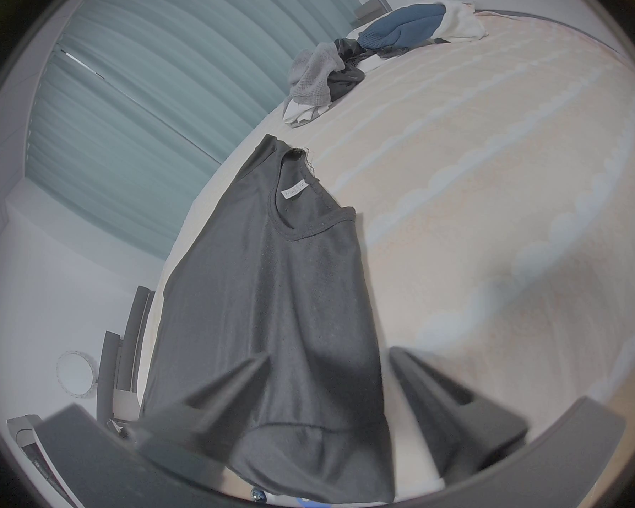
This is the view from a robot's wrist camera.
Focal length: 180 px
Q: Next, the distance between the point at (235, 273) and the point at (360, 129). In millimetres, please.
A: The point at (360, 129) lies at a distance from the point at (235, 273) of about 238 mm.
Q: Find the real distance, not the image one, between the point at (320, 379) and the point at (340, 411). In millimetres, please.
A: From the point at (320, 379) to the point at (340, 411) it is 21 mm.
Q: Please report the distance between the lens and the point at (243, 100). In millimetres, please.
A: The scene depth at the point at (243, 100) is 1077 mm.
